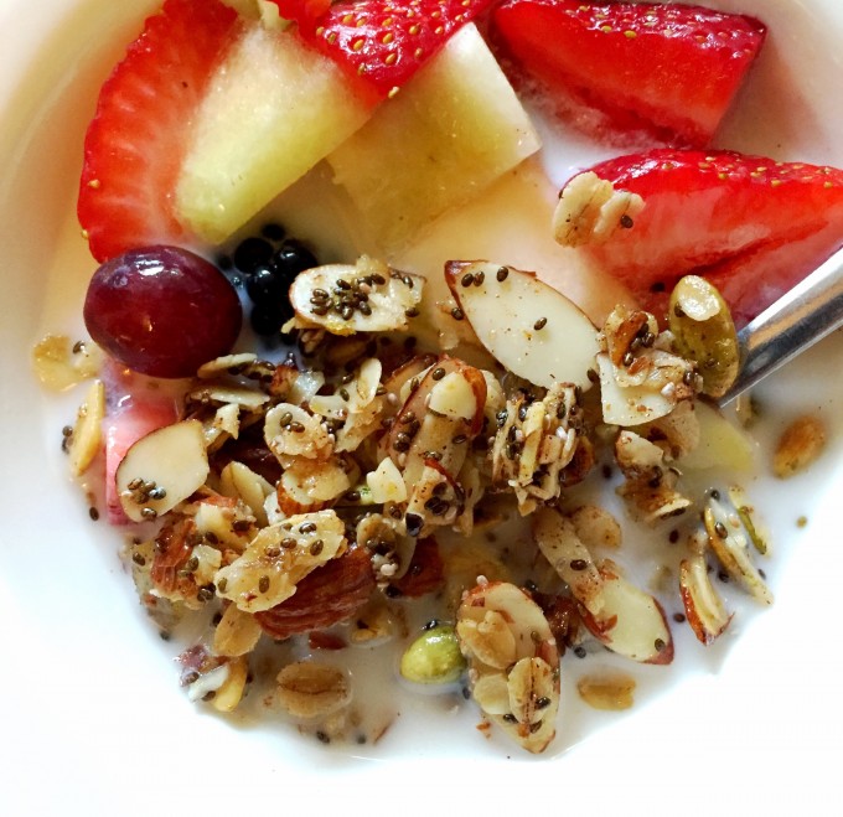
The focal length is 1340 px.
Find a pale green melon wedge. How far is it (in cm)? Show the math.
Position in the image: (435, 141)
Edge pixels: (363, 221), (502, 75)
Span in pixels = sqrt((502 - 363)^2 + (221 - 75)^2) = 202 px
True span: about 2.5 cm
Depth = focal length * true span / span in pixels = 1340 * 2.5 / 202 = 16.6 cm
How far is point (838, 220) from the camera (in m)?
0.16
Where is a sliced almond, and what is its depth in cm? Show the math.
Position in the image: (525, 322)
Edge pixels: (448, 263), (590, 382)
Span in pixels = sqrt((590 - 448)^2 + (382 - 263)^2) = 185 px
True span: about 2.2 cm
Depth = focal length * true span / span in pixels = 1340 * 2.2 / 185 = 15.9 cm
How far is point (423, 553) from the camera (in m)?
0.16
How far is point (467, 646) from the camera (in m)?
0.16
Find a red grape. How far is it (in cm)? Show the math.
Position in the image: (163, 310)
Edge pixels: (86, 299), (239, 322)
Span in pixels = sqrt((239 - 86)^2 + (322 - 299)^2) = 155 px
True span: about 1.9 cm
Depth = focal length * true span / span in pixels = 1340 * 1.9 / 155 = 16.4 cm
